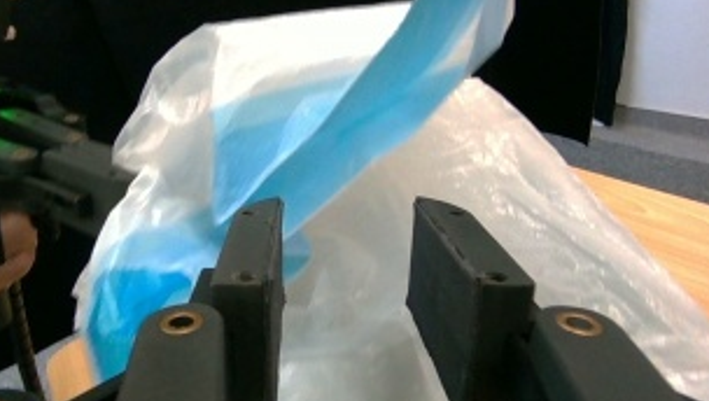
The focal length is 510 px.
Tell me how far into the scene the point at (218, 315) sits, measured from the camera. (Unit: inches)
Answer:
2.6 inches.
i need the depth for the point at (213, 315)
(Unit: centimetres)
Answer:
6.6 centimetres.
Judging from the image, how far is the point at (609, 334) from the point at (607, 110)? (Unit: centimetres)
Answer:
206.0 centimetres.
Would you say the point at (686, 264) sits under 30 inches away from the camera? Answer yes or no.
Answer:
Yes.
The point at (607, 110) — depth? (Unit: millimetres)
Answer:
1909 millimetres.
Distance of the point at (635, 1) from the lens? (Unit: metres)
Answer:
1.714 metres.
